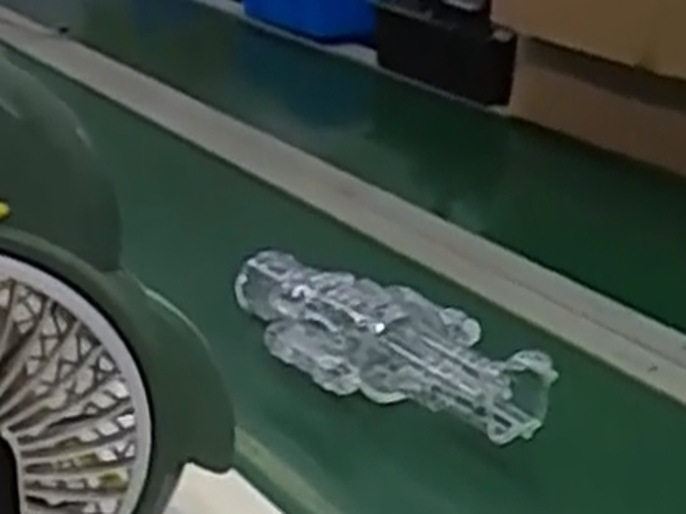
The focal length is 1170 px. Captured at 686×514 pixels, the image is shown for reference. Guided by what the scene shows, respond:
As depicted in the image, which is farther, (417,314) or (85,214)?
(417,314)

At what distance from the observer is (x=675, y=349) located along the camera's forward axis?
0.963m

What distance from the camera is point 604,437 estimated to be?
2.677 feet

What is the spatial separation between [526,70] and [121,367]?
0.896 metres

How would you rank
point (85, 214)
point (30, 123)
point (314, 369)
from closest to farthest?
1. point (30, 123)
2. point (85, 214)
3. point (314, 369)

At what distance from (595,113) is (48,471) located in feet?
3.093

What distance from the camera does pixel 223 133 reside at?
1.441 metres

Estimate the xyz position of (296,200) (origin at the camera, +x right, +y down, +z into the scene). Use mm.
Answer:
(-49, -60, 1264)

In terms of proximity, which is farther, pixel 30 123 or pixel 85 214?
pixel 85 214

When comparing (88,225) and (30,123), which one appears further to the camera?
(88,225)

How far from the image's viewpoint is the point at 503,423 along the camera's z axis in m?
0.731

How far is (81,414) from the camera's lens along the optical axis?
55.5cm

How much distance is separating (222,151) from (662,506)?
782 millimetres

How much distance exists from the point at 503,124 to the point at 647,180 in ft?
0.693

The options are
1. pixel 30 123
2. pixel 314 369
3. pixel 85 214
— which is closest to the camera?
pixel 30 123

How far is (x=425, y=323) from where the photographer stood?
32.39 inches

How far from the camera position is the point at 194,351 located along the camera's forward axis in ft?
1.844

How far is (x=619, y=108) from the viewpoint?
1314mm

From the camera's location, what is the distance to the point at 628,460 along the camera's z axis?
2.640 ft

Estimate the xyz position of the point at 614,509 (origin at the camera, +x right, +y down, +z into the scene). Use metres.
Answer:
(0.190, 0.177, 0.800)

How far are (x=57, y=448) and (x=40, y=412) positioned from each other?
22 millimetres

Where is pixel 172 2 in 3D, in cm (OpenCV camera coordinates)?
(-31.9, -48.0, 226.1)

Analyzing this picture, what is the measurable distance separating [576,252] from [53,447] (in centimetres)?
113.3
